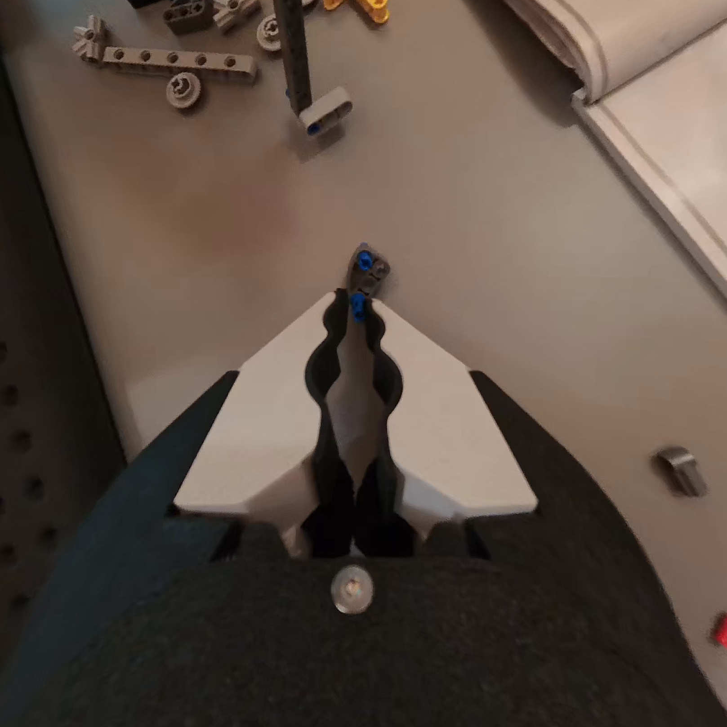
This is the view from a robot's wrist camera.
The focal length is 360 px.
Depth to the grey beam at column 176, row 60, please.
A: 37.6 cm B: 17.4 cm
B
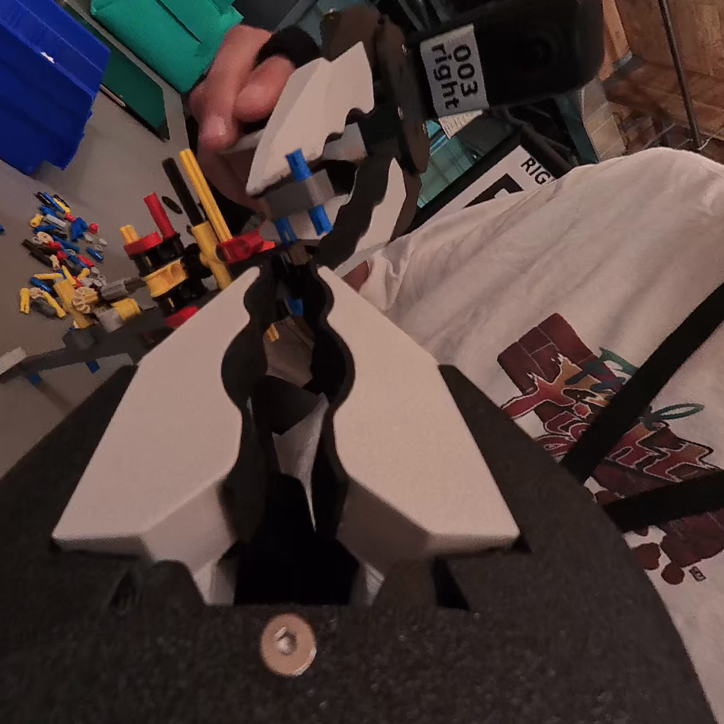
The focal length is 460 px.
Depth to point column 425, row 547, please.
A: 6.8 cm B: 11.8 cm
A
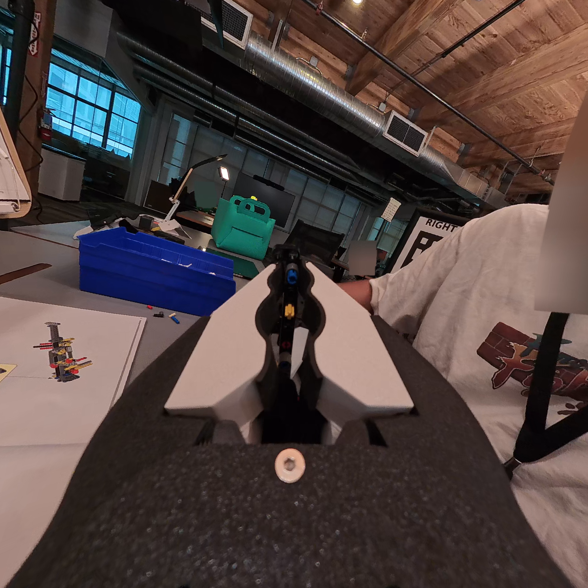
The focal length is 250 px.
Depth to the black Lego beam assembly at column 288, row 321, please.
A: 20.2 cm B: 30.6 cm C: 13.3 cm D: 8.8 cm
C
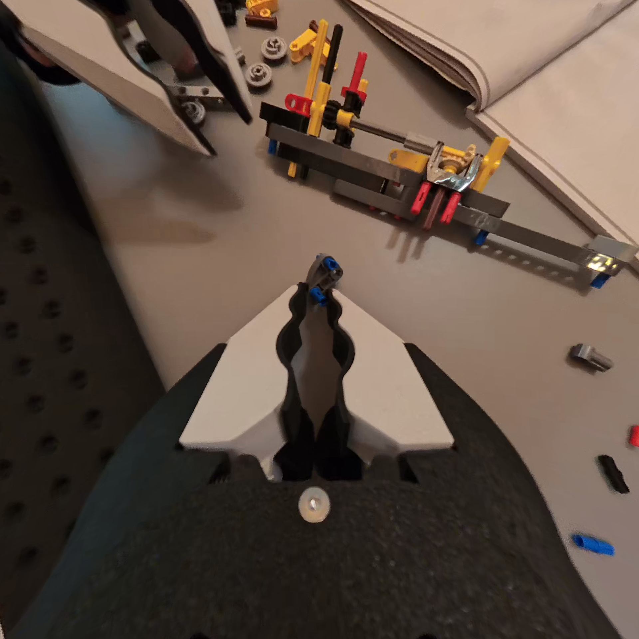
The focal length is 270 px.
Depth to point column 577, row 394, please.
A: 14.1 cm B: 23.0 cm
A
